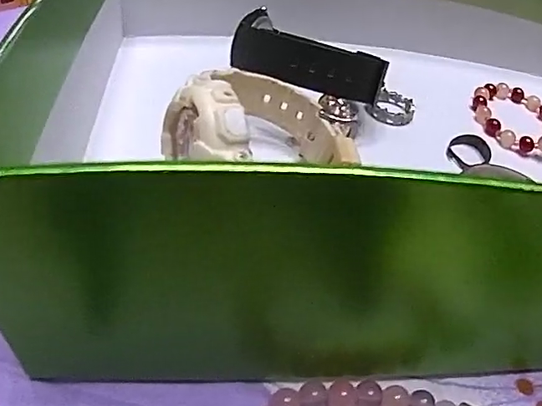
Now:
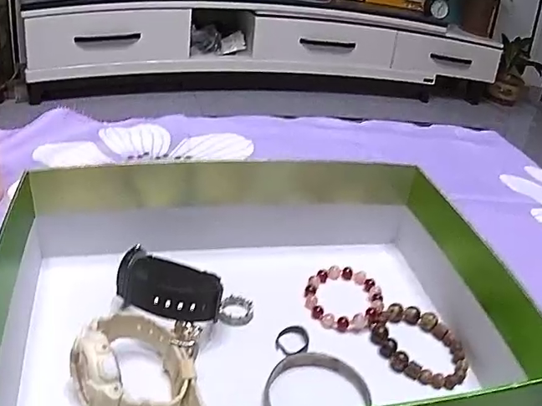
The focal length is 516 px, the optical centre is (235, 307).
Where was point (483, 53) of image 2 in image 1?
out of view
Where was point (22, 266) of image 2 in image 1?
[96, 24]
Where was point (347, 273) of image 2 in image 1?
[517, 95]
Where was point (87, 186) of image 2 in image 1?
out of view
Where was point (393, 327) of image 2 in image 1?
out of view
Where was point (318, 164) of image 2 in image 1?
out of view
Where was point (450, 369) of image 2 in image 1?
out of view
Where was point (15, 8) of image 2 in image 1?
out of view
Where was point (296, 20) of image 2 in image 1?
out of view
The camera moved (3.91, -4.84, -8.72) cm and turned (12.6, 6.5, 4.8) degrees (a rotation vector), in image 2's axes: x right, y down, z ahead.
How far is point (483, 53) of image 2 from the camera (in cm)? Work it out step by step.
Same point in image 1: out of view, so can't triangulate
Estimated depth ≈ 196.5 cm
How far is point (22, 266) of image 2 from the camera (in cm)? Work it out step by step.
Same point in image 1: (96, 24)
Lens distortion: too large to triangulate
Estimated depth ≈ 29.3 cm
